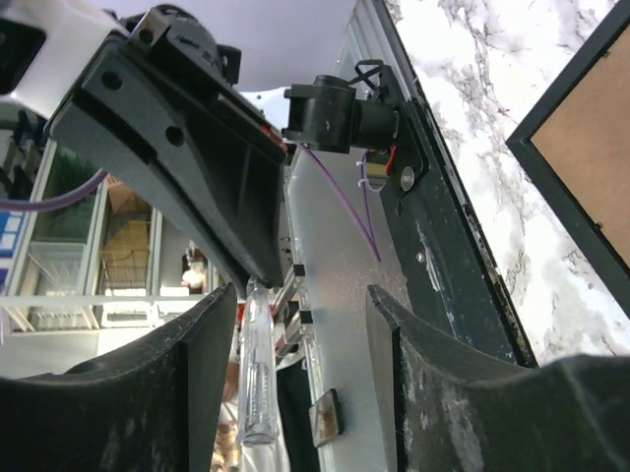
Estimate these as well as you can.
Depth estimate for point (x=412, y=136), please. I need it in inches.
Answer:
19
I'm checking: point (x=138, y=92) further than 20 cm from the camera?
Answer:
No
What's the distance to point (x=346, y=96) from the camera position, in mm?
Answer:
464
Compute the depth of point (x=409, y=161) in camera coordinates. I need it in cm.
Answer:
48
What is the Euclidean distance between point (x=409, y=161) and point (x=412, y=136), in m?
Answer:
0.03
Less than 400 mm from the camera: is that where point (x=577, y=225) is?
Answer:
Yes
